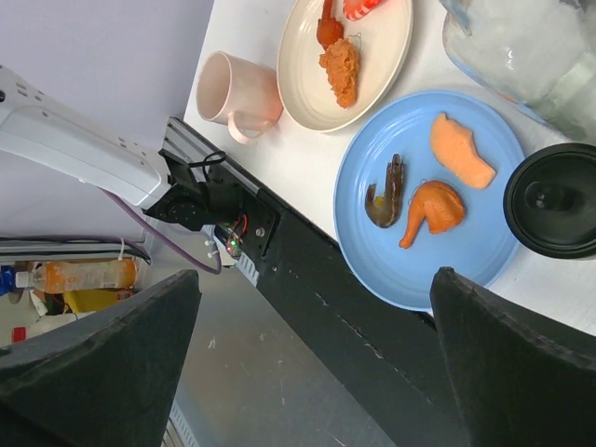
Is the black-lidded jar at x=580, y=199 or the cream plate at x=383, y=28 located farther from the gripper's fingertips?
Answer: The cream plate
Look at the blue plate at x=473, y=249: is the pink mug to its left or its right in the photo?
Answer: Left
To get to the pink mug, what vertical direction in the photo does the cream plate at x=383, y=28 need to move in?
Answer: Down
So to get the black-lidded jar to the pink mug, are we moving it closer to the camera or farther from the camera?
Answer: Farther
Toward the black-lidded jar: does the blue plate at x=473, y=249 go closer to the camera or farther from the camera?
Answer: Closer
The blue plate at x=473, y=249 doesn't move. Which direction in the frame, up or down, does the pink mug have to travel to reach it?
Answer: Down
